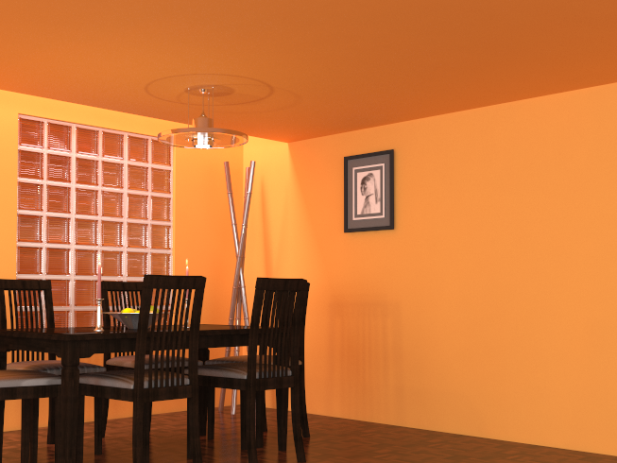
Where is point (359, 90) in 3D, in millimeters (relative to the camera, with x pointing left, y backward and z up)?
(-242, -4085, 676)

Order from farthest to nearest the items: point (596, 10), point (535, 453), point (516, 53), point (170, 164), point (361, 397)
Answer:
1. point (170, 164)
2. point (361, 397)
3. point (535, 453)
4. point (516, 53)
5. point (596, 10)

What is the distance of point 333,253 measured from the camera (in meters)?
5.12

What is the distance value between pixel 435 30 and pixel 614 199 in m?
1.36

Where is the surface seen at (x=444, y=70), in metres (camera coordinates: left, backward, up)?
(-0.59, -3.76, 0.70)

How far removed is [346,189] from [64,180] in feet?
5.40

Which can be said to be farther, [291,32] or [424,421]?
[424,421]

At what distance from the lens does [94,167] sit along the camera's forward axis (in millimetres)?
4855

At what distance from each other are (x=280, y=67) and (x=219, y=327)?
1.22 metres

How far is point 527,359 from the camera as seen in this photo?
4.21 m

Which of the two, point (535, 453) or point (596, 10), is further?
point (535, 453)

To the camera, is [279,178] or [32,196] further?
[279,178]

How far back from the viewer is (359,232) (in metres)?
4.99

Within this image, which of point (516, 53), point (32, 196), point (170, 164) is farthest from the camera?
point (170, 164)

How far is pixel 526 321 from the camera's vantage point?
167 inches

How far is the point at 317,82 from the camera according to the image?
3.93m

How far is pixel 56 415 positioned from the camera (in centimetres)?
318

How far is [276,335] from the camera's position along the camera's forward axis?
3573 millimetres

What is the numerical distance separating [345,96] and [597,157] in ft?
4.01

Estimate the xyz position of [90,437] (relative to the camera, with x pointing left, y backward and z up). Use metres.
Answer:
(1.11, -4.15, -1.05)

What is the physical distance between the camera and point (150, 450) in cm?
384

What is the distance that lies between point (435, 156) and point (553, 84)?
817 millimetres

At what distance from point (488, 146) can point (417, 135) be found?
0.46 m
